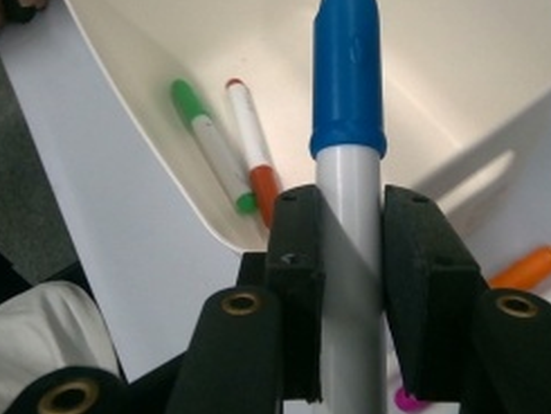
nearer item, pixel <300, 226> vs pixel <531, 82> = pixel <300, 226>
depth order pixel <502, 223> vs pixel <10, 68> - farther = pixel <10, 68>
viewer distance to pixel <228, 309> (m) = 0.070
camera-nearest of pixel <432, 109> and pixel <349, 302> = pixel <349, 302>
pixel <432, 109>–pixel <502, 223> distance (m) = 0.093
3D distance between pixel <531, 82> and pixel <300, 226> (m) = 0.210
